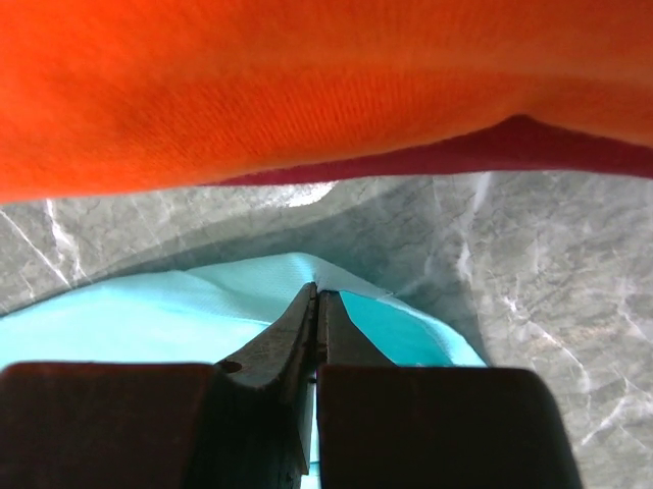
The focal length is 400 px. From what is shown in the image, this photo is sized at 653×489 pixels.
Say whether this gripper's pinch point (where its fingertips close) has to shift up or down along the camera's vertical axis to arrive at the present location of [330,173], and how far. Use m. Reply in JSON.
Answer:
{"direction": "up", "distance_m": 0.045}

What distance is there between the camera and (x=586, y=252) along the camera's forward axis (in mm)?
166

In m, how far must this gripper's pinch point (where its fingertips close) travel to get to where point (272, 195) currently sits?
0.055

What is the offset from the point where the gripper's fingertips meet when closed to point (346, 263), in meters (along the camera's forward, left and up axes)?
(0.046, -0.011, 0.008)

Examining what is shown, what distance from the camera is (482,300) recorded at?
0.193 meters

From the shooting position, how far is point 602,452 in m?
0.248

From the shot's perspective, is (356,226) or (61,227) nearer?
(356,226)

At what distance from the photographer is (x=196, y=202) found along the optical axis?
191 millimetres

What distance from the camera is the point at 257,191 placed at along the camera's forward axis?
180mm

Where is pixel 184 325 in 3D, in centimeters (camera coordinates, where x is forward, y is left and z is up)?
(20.9, 7.9, -4.3)

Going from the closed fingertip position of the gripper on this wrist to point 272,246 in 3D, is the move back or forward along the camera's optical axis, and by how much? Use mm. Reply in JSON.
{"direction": "forward", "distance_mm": 49}

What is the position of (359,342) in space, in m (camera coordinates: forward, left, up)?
(0.089, -0.005, -0.022)

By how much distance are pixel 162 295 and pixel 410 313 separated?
12.8 centimetres

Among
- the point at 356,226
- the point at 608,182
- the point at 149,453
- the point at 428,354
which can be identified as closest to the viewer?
the point at 149,453

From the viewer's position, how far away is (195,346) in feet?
0.695

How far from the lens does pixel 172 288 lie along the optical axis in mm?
207

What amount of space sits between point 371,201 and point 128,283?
141 millimetres

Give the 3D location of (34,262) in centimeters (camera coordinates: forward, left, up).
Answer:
(24.4, 18.5, -1.2)

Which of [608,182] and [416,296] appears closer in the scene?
[608,182]

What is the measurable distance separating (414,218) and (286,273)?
6.5 cm

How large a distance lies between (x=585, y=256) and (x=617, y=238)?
0.044ft

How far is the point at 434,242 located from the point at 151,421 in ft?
0.523

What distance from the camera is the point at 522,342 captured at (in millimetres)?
204

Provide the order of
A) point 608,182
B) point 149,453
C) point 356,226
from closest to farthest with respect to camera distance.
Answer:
point 149,453 < point 608,182 < point 356,226

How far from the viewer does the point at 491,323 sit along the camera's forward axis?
7.91 inches

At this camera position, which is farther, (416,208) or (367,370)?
(416,208)

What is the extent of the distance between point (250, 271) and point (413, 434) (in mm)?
175
